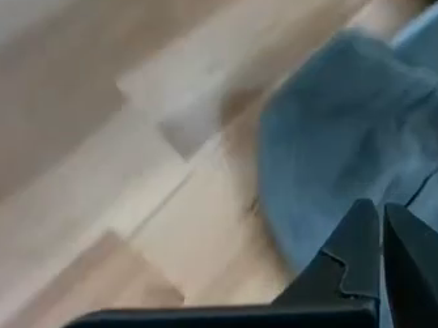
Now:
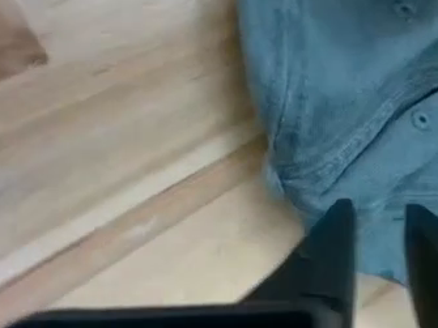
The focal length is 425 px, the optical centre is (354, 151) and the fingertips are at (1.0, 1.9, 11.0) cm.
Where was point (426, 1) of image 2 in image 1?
[375, 160]
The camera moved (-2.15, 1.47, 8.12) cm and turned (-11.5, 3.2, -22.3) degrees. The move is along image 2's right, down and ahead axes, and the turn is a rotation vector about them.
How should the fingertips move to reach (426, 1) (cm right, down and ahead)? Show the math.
Match in image 1: (375, 160)
Lens distortion: small
With the camera's turn undone = (375, 160) rotated by (11.5, -3.2, 22.3) degrees = (363, 79)
Parallax in y = 79 - 1 = 78 px
Pixels from centre = 79 - 151 = -72 px
Depth = (focal length * move down - pixels from centre * move ahead) / parallax = (425 * 1.47 - (-72) * 8.12) / 78 = (624.75 - (-584.64)) / 78 = 1209.39 / 78 = 15.5 cm
Right of the camera = (x - centre x) * depth / focal length = (426 - 354) * 15.5 / 425 = 2.6 cm
Down from the camera = (y - centre y) * depth / focal length = (1 - 151) * 15.5 / 425 = -5.5 cm
Offset = (right, down, depth) - fingertips = (2.6, -5.5, 15.5) - (1.0, 1.9, 11.0) = (1.6, -7.4, 4.5) cm
Between the fingers? no
